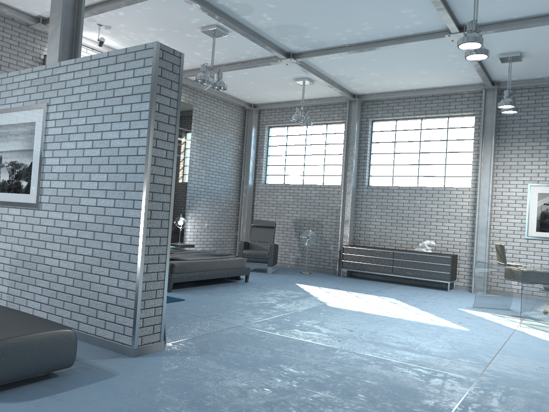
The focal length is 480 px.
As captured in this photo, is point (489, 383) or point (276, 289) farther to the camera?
point (276, 289)

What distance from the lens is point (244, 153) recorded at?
12.1 meters

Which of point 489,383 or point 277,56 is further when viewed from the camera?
point 277,56

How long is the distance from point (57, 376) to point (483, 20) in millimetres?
6465

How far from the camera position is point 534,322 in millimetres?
5989

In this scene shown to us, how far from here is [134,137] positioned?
152 inches

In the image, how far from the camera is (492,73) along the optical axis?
849cm

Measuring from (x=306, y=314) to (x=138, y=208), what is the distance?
2895 mm

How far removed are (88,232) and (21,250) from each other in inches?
41.4

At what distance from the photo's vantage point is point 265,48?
765cm

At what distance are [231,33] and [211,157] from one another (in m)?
4.12

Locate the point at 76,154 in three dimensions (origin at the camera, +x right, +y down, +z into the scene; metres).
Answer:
(-1.78, -0.47, 4.28)

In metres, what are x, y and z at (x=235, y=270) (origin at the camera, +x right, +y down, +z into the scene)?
(-0.66, 1.09, 8.02)

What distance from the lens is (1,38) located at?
280 inches

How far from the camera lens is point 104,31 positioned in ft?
25.3

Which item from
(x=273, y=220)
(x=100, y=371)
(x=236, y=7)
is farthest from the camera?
(x=273, y=220)

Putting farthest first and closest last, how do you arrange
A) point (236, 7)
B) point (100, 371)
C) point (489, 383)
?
1. point (236, 7)
2. point (489, 383)
3. point (100, 371)

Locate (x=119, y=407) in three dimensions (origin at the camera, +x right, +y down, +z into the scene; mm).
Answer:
(-904, 1172, 2768)

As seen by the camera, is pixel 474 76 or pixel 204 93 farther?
pixel 204 93

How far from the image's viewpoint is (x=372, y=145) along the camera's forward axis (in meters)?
10.7

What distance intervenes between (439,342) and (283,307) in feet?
6.87

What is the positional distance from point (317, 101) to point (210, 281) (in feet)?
17.0

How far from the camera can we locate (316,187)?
1121 cm
